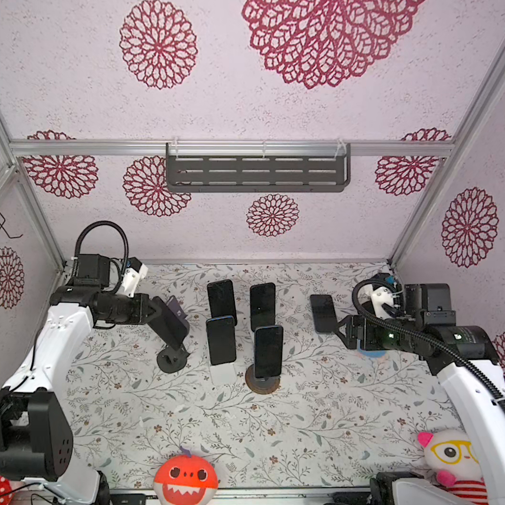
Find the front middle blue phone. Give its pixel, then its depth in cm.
(221, 331), 88.0 cm
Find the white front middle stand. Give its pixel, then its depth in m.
(224, 374), 0.958 m
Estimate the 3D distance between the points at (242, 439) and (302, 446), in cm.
14.3
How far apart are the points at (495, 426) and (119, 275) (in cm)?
66.0
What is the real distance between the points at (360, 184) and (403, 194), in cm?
15.3
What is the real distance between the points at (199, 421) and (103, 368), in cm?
30.6
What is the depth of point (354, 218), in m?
1.159
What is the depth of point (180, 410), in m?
0.905
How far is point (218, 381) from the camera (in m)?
0.947
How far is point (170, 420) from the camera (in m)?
0.886
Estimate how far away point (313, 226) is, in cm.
118.3
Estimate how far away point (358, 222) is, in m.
1.170
